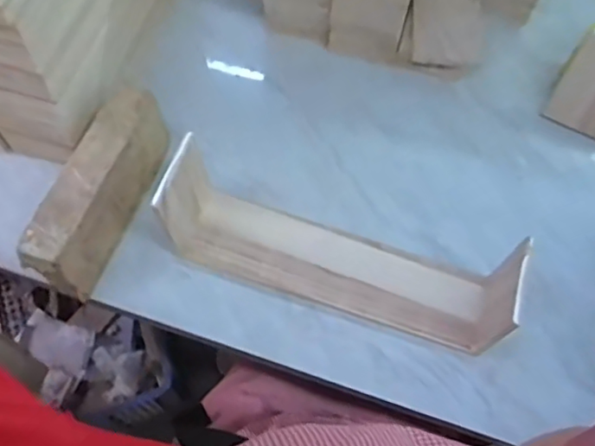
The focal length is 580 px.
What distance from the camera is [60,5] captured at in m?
0.518

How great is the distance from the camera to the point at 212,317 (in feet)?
1.986

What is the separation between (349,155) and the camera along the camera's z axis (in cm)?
70.1

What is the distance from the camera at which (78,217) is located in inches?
21.34

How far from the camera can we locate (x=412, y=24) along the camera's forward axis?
2.428 feet

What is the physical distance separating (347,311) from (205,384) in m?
0.676

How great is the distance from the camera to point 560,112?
72.8cm

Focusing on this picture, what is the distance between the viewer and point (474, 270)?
25.31 inches

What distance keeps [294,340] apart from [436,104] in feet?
1.152

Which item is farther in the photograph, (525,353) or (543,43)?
(543,43)

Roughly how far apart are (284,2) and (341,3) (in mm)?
81

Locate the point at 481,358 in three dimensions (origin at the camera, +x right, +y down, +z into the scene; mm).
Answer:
(189, 139, 595)

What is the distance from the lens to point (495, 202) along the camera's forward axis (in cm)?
67.3

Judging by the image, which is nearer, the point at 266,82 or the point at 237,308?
the point at 237,308

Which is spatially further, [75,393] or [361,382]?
[75,393]

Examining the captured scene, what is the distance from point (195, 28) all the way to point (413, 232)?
1.247 ft

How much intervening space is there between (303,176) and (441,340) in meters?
0.241

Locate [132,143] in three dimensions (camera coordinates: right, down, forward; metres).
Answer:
(-0.166, -0.081, 0.584)

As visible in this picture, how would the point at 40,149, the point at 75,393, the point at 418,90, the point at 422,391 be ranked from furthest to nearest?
the point at 75,393 > the point at 418,90 > the point at 40,149 > the point at 422,391

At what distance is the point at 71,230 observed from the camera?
535 millimetres

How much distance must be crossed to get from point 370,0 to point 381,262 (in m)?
0.299

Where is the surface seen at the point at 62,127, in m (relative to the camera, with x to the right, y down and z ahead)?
(-0.240, -0.098, 0.591)

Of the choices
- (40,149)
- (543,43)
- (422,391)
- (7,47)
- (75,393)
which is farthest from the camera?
(75,393)
